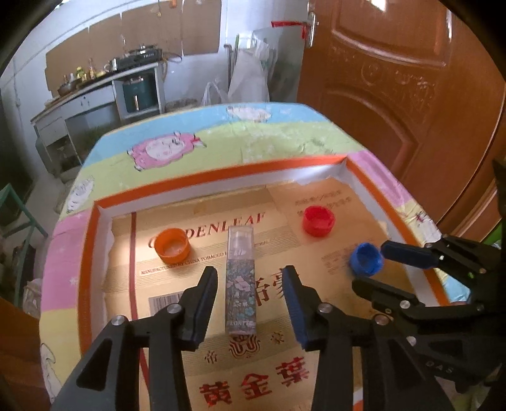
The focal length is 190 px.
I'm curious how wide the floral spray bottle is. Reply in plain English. The breadth of the floral spray bottle is about 0.020 m.
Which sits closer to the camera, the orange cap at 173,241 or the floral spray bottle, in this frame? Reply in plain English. Of the orange cap at 173,241 and the floral spray bottle, the lower depth value goes to the floral spray bottle.
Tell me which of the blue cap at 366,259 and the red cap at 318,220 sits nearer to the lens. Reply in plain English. Comparing the blue cap at 366,259 with the red cap at 318,220, the nearer to the camera is the blue cap.
